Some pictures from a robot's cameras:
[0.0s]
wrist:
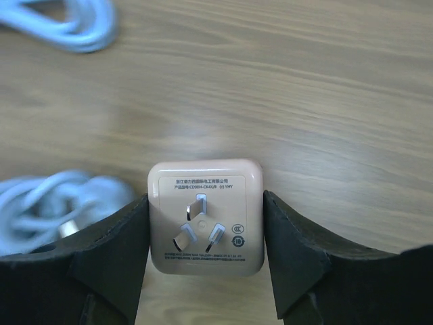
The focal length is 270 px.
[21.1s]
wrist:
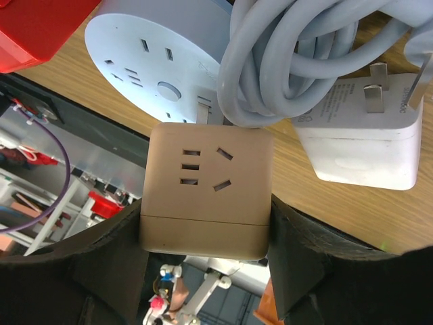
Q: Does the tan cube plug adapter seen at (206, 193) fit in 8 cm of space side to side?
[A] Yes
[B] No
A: [A] Yes
